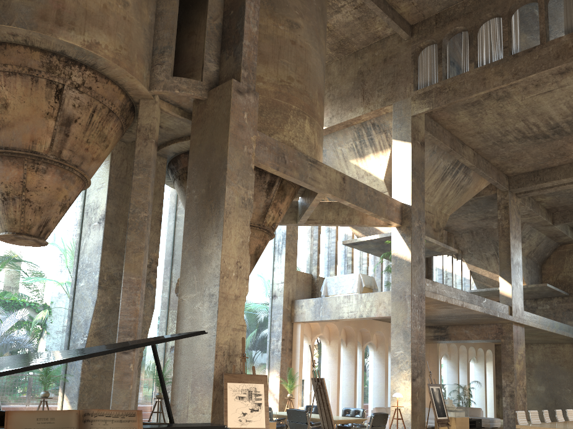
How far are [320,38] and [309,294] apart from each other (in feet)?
26.9

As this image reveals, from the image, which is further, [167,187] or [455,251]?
[167,187]

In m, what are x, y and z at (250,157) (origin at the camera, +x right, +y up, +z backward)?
(-0.63, 0.96, -9.56)

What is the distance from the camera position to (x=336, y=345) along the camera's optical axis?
714 inches

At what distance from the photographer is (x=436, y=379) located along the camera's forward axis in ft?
74.2

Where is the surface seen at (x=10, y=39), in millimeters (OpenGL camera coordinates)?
(-4130, 2593, -8587)

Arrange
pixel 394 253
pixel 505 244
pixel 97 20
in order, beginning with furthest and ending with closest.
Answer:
pixel 505 244 → pixel 394 253 → pixel 97 20

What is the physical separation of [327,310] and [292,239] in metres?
2.84

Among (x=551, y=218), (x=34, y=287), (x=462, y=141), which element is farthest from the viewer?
(x=34, y=287)

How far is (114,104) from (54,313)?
3928 centimetres

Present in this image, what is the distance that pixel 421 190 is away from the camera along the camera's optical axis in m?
15.1

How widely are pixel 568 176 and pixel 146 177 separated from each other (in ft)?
51.0

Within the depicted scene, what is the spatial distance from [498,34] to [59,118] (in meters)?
11.0

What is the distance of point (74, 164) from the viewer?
372 inches

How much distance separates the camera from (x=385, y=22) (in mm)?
16184

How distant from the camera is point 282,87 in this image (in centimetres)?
1219

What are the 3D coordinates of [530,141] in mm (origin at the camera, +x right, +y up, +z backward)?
(7807, 2326, -17803)

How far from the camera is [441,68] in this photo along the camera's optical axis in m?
15.1

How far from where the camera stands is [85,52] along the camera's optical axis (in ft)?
28.9

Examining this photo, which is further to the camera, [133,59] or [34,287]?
[34,287]

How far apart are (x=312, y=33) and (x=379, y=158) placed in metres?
5.19

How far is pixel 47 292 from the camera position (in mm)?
44983

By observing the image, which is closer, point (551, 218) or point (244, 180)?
point (244, 180)
